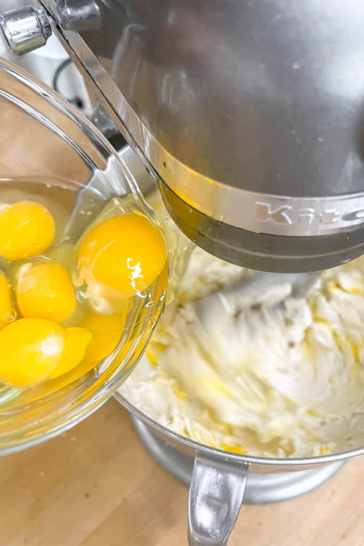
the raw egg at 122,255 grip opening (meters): 0.042
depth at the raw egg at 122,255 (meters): 0.433
